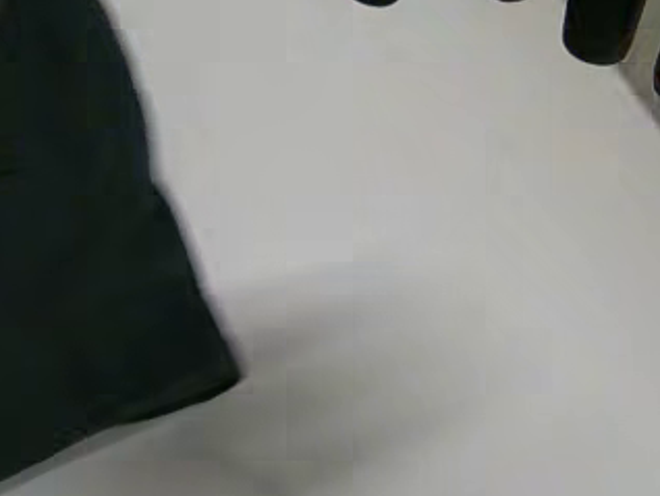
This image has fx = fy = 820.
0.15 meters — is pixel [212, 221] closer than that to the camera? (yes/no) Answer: no
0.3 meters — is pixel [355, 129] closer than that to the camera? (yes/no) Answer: no
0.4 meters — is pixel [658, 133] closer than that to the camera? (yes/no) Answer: no
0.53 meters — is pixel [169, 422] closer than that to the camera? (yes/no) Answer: yes
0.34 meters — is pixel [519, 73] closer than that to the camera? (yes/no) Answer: no
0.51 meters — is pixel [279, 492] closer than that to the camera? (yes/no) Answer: yes
